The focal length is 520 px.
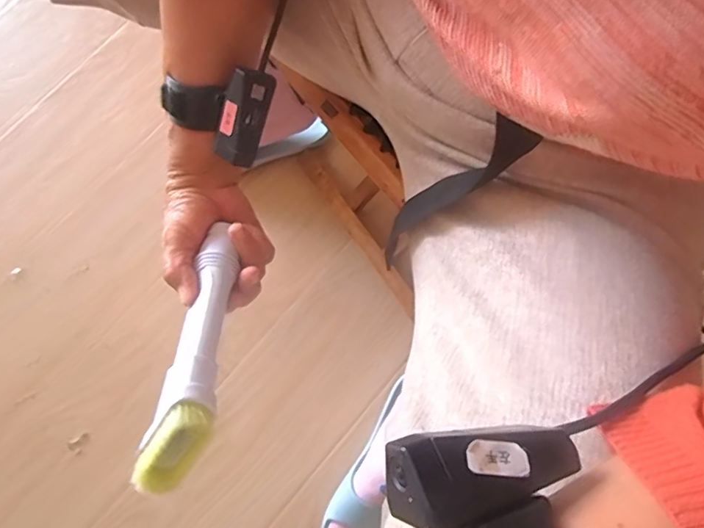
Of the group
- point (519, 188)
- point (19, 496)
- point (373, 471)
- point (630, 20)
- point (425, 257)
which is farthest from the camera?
point (19, 496)

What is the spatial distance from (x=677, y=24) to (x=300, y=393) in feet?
2.017

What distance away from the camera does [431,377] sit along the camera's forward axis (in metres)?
0.321

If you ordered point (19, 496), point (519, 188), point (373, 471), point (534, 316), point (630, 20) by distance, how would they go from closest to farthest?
1. point (630, 20)
2. point (534, 316)
3. point (519, 188)
4. point (373, 471)
5. point (19, 496)

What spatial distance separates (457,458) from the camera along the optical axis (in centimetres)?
18.5

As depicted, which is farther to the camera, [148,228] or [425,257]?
[148,228]

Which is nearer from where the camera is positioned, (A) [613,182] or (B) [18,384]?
(A) [613,182]

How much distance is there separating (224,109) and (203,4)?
72mm

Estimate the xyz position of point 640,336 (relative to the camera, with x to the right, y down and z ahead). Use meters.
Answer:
(0.149, 0.038, 0.270)

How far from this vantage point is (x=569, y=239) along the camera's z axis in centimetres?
31.0

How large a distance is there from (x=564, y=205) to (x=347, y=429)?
1.528 feet

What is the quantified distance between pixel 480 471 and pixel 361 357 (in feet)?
1.748

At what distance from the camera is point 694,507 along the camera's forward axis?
175 millimetres

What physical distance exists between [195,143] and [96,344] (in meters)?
0.412

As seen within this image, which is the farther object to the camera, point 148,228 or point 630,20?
point 148,228

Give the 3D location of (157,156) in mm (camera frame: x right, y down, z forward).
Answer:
(-291, -162, 775)

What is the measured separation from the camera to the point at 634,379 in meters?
0.255

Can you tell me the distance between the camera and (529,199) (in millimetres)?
330

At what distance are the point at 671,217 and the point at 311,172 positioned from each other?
0.511 m

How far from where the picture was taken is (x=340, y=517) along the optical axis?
618mm

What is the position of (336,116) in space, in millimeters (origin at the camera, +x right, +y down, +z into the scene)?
(-14, -140, 494)

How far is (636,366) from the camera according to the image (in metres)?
0.259

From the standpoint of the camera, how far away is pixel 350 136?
1.607 feet
